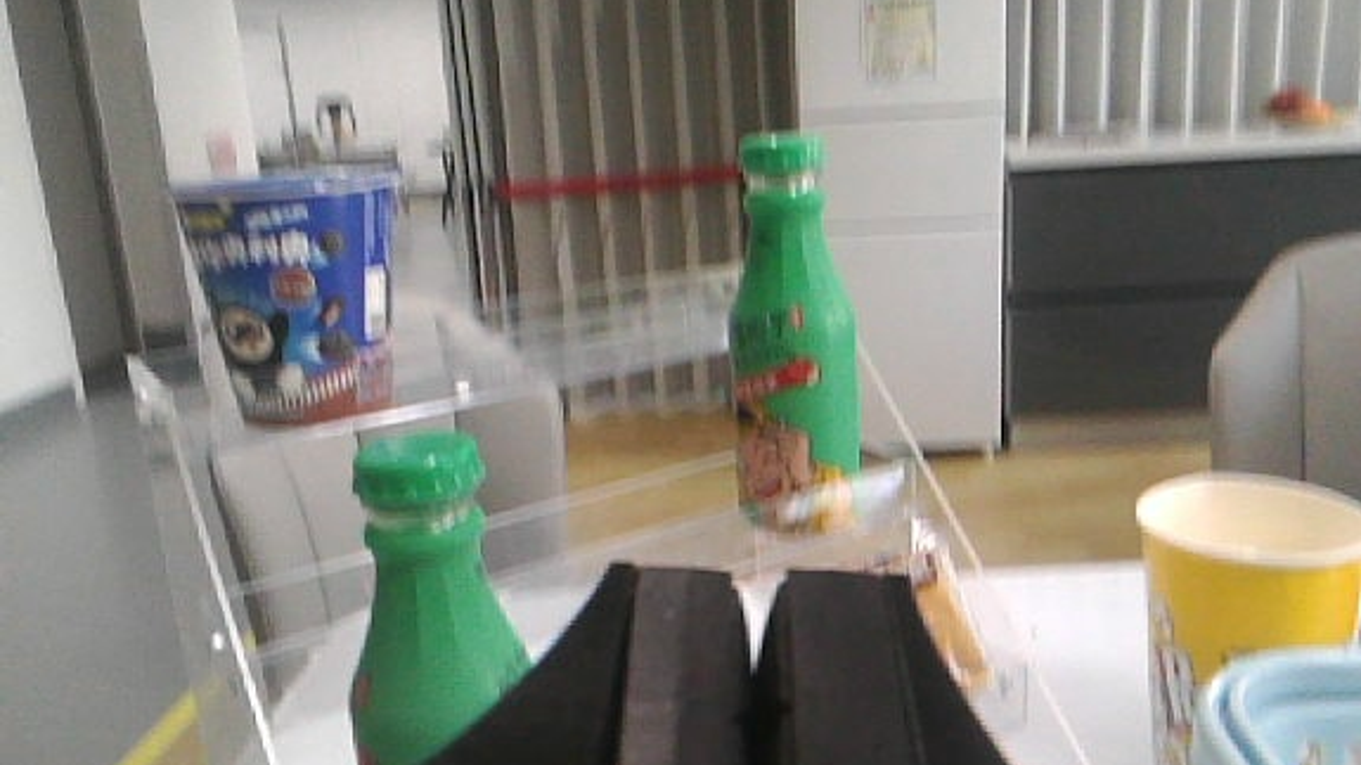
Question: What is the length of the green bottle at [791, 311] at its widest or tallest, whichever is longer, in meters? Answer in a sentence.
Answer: Measured along its longest side, the green bottle at [791, 311] is about 0.193 metres.

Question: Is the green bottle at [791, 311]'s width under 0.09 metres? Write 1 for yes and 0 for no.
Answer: 1

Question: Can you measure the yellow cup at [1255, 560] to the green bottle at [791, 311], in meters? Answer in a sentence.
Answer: A straight line from the yellow cup at [1255, 560] to the green bottle at [791, 311] would be 0.264 metres long.

